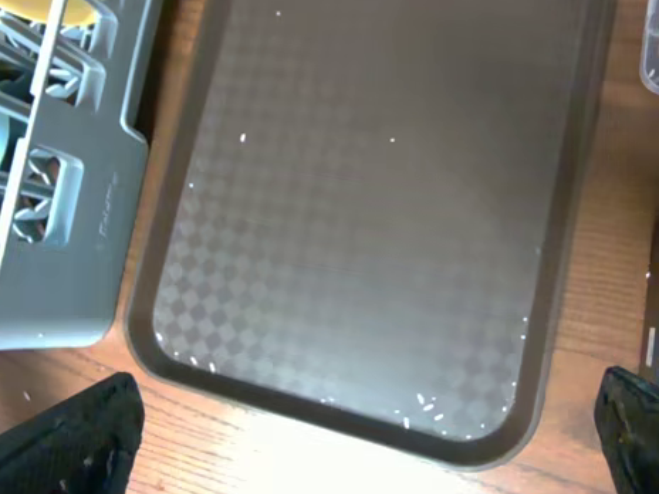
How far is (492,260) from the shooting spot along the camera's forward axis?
0.304 meters

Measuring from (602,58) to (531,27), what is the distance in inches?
2.09

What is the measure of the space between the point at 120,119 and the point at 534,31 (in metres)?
0.310

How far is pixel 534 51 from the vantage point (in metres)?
0.312

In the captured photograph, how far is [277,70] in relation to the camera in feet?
1.189

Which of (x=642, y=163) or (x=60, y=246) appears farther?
(x=60, y=246)

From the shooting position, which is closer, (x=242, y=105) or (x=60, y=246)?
(x=60, y=246)

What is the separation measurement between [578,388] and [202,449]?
265mm

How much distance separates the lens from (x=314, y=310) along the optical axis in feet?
1.092

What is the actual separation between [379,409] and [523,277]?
131 millimetres

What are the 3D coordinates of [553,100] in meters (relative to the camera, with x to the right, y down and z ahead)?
(0.154, -0.101, 0.305)

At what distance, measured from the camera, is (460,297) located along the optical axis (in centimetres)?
30.7

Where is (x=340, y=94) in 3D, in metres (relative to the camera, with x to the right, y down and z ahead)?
(0.009, -0.115, 0.346)

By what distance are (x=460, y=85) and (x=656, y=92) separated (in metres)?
0.128

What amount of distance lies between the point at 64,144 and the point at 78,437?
0.959 feet

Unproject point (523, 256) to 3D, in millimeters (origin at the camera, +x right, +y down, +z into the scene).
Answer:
(129, 6, 299)

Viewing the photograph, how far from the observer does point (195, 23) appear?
1.270ft

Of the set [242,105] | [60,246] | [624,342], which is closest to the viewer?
[624,342]

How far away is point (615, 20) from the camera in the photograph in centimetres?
30.0

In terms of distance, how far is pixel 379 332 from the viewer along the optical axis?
31.9cm

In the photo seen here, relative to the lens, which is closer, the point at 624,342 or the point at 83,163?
the point at 624,342

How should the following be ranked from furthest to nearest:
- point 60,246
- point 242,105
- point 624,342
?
point 242,105
point 60,246
point 624,342

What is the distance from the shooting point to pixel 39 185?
31.3cm
